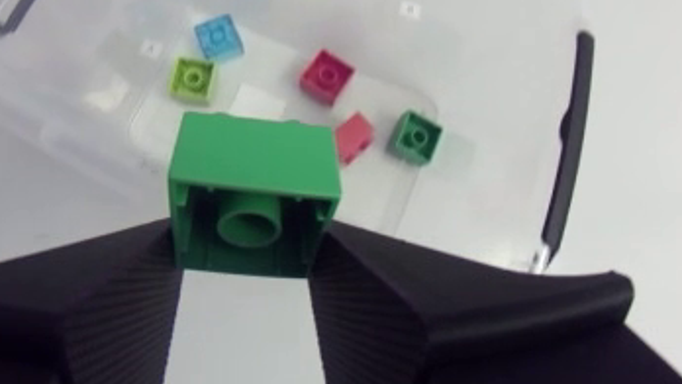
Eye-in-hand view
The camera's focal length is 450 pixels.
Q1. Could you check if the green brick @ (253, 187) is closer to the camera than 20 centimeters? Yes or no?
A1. Yes

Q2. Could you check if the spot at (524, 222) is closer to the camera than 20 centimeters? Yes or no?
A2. No

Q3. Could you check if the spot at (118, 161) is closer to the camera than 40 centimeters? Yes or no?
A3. Yes

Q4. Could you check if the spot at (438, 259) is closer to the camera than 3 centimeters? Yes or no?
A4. No

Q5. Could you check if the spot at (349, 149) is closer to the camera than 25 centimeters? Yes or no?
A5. No

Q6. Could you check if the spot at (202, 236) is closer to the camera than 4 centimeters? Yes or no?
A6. No

